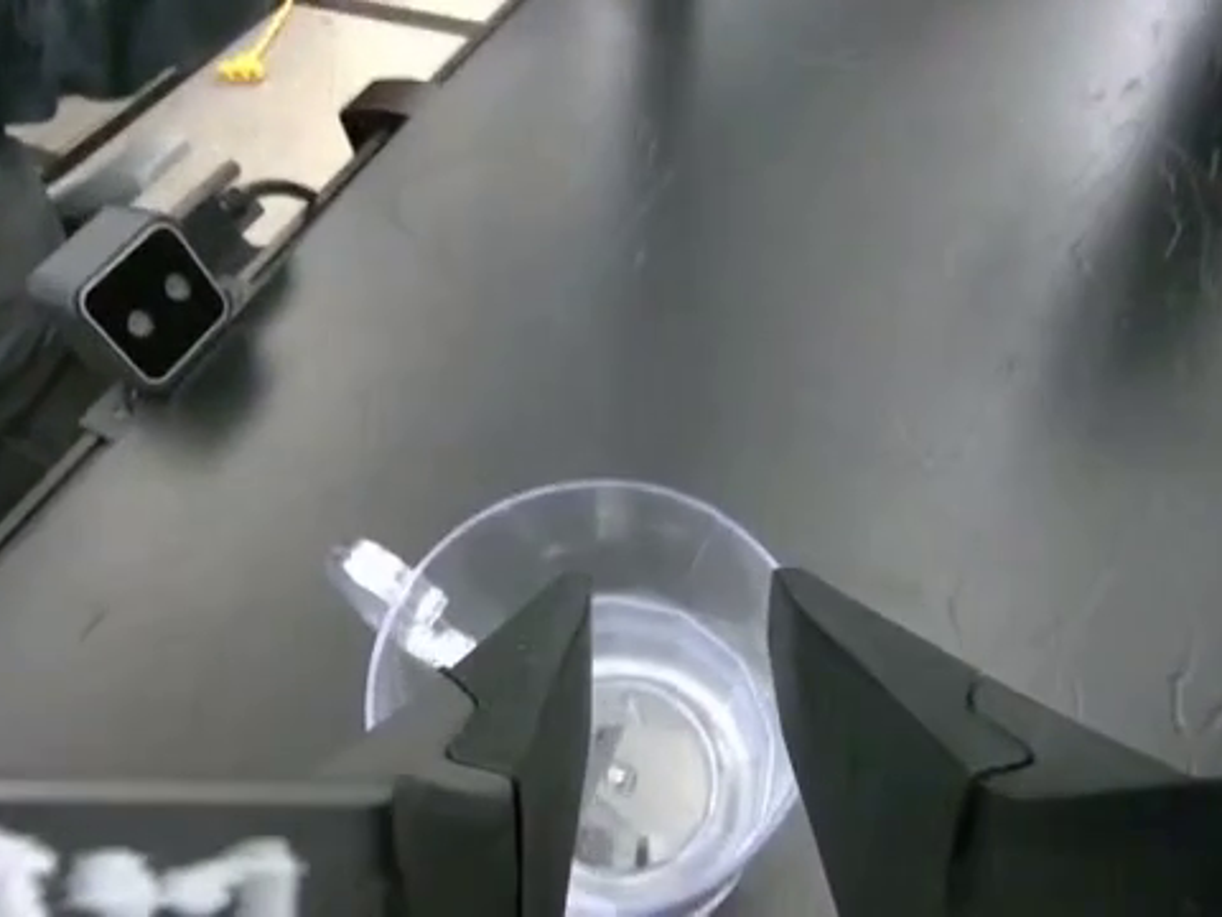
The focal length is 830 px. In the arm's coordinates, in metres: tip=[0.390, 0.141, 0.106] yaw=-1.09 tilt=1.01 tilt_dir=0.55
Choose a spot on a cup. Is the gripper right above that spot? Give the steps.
Cup: pixel (688, 778)
Spot straight below the gripper: (700, 805)
Error right in the image ~ -0.002 m
Error up in the image ~ 0.007 m
Image right, in the arm's axes = (cos(yaw), sin(yaw)) = (cos(-1.09), sin(-1.09)) = (0.462, -0.887)
Image up, in the arm's axes = (-sin(yaw), cos(yaw)) = (0.887, 0.462)
Move = error right * image right + error up * image up = -0.002 * (0.462, -0.887) + 0.007 * (0.887, 0.462) = (0.005, 0.005) m
Target = tip + move = (0.390, 0.141) + (0.005, 0.005) = (0.395, 0.146) m
Length of the move = sqrt(0.005**2 + 0.005**2) = 0.007 m
Lined up (within 0.02 m)? 0.007 < 0.02, so yes
